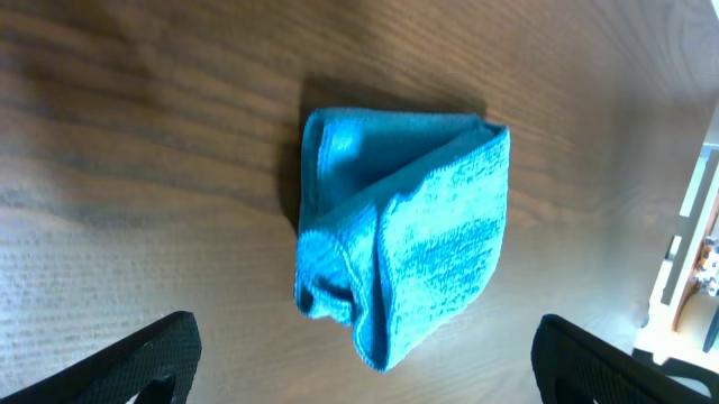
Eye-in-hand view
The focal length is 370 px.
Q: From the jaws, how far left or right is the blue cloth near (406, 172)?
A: Right by 2.2cm.
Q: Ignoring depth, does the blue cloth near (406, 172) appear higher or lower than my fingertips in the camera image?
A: Higher.
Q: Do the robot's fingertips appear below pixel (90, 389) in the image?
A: No.
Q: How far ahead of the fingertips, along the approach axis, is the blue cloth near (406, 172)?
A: 9.3cm.
